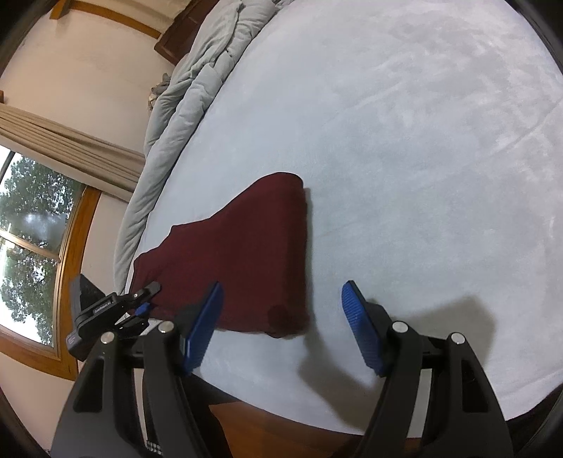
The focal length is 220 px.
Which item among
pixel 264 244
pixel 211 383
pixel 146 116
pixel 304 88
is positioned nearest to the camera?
pixel 264 244

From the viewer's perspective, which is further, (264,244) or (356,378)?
(264,244)

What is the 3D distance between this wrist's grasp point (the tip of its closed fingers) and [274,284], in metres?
0.059

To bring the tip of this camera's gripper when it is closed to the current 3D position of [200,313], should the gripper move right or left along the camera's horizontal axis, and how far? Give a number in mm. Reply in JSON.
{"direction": "left", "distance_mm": 38}

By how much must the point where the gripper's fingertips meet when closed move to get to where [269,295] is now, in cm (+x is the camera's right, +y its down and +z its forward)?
(-1.3, 2.0, 5.6)

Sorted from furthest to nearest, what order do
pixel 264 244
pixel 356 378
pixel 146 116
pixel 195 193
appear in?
1. pixel 146 116
2. pixel 195 193
3. pixel 264 244
4. pixel 356 378

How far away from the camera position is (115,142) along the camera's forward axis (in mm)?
1157

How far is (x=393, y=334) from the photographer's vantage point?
70mm

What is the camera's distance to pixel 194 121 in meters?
0.736

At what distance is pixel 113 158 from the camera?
1080 mm

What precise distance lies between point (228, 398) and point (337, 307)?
0.218 m

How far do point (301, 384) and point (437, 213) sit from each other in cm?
19.2

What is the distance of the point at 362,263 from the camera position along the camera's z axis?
0.166 m

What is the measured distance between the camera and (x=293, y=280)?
18.7 centimetres

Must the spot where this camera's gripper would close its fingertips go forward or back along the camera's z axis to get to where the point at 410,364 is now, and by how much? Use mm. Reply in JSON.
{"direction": "back", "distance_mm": 76}

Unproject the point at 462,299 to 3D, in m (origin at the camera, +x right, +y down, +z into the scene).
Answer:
(0.121, 0.046, 0.103)

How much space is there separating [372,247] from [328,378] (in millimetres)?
120

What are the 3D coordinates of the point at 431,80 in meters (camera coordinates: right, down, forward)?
(0.159, -0.161, 0.145)

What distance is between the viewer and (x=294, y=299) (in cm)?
18.0

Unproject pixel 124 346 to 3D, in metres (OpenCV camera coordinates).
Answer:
(-0.066, 0.048, 0.062)

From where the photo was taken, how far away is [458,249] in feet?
0.373

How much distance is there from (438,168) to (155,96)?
2.193m

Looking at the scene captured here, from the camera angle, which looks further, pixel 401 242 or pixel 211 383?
pixel 211 383

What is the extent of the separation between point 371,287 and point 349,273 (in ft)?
0.074

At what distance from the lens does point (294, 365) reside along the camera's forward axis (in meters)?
0.182

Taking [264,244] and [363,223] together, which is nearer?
[363,223]

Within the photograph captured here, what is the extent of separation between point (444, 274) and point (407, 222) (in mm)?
50
